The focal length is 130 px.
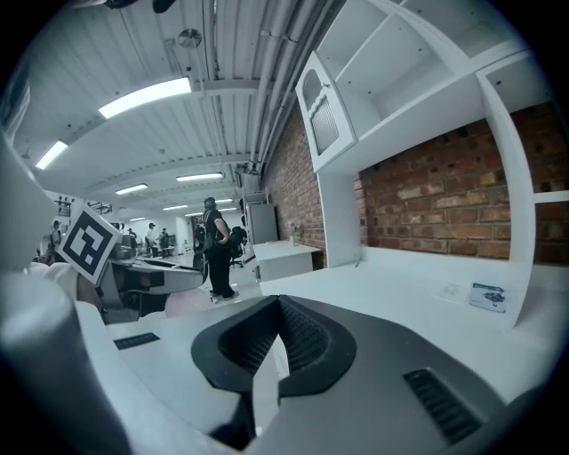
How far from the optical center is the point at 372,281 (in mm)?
445

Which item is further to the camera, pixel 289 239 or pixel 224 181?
pixel 224 181

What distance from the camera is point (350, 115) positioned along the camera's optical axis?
382mm

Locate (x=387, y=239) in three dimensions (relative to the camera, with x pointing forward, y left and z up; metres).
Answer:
(0.617, -0.559, -0.065)

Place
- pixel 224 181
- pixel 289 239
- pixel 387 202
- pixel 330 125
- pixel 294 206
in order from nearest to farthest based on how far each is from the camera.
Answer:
pixel 330 125
pixel 387 202
pixel 294 206
pixel 289 239
pixel 224 181

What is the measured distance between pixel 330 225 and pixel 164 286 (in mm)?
673

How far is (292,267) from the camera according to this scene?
1.204m

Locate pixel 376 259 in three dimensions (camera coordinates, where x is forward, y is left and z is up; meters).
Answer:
(0.612, -0.488, -0.170)

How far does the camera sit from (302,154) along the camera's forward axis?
139.7 centimetres

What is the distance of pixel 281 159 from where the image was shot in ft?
6.940

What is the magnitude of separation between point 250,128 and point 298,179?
156.6cm

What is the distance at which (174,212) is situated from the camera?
332.8cm

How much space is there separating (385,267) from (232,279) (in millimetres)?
2695

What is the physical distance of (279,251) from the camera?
1.459 metres

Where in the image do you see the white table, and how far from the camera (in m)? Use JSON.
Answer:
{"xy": [382, 285], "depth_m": 0.395}

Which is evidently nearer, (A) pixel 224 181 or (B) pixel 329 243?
(B) pixel 329 243

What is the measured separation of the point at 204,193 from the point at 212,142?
5.791 ft

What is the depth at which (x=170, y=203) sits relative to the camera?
11.180 feet
